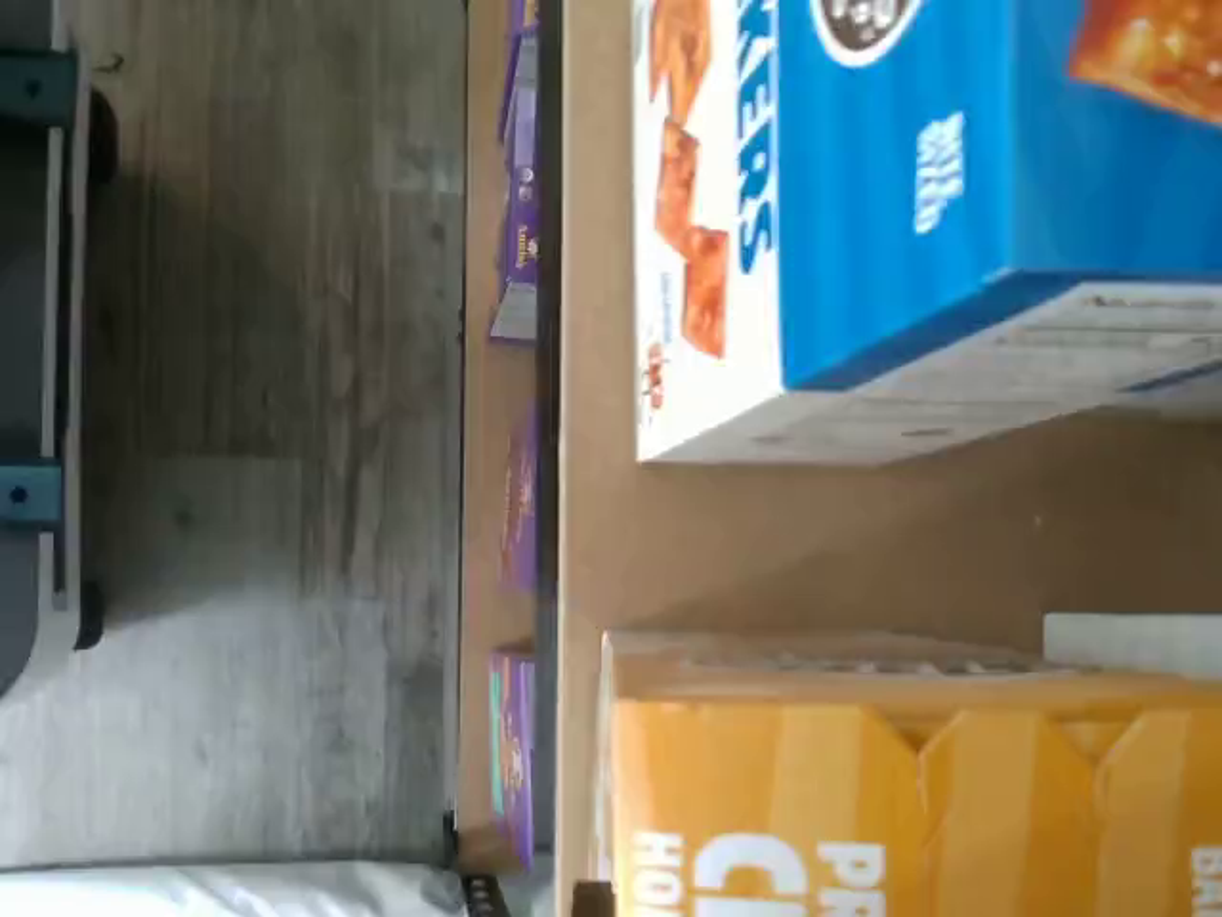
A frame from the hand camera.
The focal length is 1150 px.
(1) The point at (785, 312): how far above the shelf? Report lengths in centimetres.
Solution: 13.5
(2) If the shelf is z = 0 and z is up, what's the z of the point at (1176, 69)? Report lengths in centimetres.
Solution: 21.5
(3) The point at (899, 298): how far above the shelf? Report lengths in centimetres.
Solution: 18.1
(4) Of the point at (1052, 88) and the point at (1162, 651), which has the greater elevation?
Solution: point at (1052, 88)
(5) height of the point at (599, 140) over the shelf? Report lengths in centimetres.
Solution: 0.0
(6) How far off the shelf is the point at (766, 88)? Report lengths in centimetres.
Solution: 12.7
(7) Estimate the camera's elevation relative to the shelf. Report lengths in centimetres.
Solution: 32.0
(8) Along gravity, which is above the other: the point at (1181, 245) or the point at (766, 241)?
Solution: point at (1181, 245)
